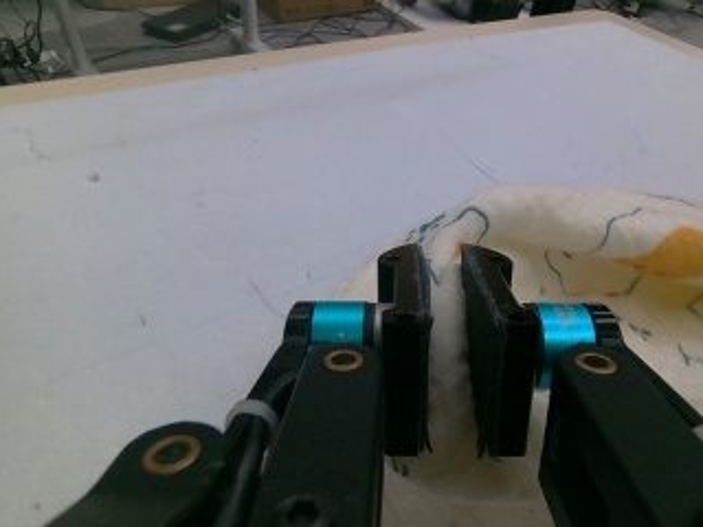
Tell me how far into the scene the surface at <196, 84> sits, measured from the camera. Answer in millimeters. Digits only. 328
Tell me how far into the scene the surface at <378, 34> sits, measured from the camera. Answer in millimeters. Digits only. 2156
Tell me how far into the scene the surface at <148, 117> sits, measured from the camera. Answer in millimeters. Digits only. 296
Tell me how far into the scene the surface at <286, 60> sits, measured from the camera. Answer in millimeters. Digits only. 365
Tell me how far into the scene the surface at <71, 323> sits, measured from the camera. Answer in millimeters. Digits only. 186
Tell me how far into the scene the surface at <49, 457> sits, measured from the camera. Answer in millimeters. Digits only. 151
